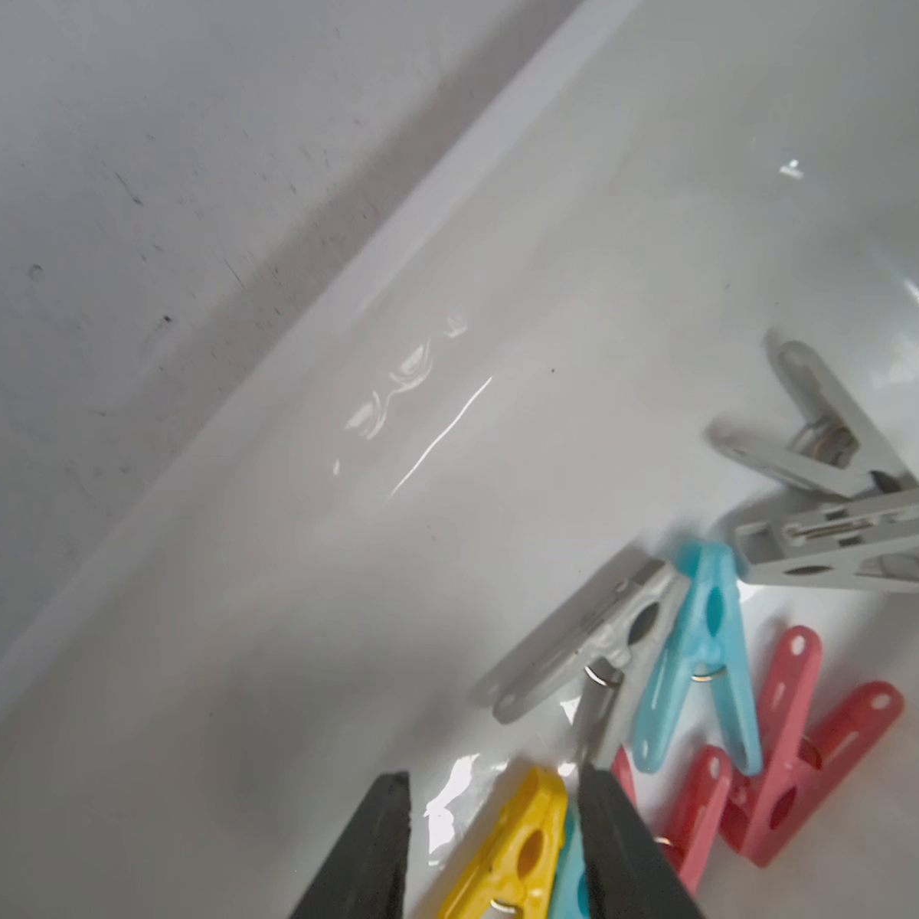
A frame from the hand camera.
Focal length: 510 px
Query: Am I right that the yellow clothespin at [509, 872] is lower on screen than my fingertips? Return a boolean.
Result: true
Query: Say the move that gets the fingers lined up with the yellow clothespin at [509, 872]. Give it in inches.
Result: right 0.5 inches and down 2.1 inches
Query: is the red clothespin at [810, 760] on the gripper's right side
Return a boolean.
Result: true
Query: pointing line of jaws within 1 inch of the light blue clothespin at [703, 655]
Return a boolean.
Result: false
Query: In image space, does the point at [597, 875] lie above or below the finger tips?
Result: below
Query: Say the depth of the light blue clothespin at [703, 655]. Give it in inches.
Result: 5.2 inches
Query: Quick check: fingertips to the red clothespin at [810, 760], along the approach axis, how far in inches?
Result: 1.2 inches
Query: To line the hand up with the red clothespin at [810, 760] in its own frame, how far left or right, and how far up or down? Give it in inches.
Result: right 3.7 inches and down 1.4 inches
